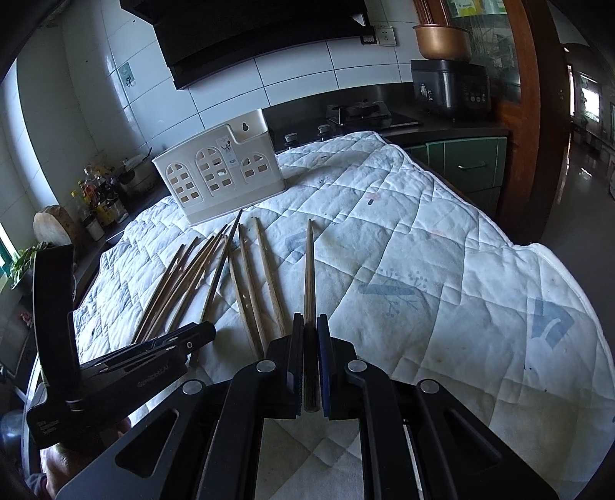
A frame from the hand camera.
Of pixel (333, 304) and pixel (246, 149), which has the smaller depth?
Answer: Pixel (333, 304) is closer.
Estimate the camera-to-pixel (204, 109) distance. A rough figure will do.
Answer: Looks like 86 cm.
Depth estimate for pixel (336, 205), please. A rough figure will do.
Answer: I'd say 31 cm.
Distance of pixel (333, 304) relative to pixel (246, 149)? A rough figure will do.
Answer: 26 cm or so.
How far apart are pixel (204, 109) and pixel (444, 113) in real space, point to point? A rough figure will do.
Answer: Straight line: 101 cm.
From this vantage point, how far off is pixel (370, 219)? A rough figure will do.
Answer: It's about 27 cm away.
